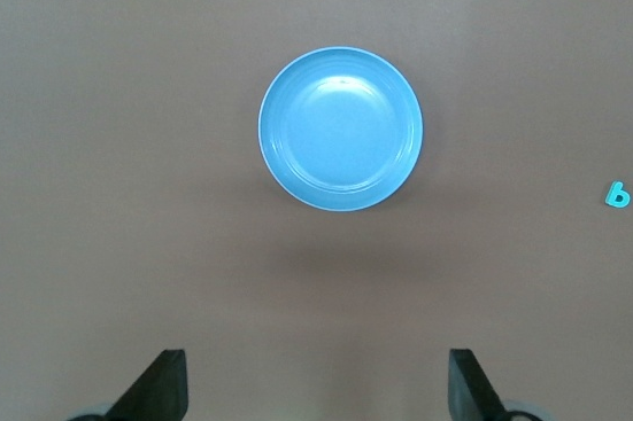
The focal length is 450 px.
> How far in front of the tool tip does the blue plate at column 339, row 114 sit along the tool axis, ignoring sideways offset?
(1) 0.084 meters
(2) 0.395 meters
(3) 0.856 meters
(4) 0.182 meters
(2)
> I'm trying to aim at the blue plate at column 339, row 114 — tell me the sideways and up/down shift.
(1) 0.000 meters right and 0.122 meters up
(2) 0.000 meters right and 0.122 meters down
(1)
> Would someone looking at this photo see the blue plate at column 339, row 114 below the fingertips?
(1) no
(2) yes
(1)
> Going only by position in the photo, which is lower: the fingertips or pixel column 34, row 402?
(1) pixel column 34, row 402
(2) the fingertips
(1)
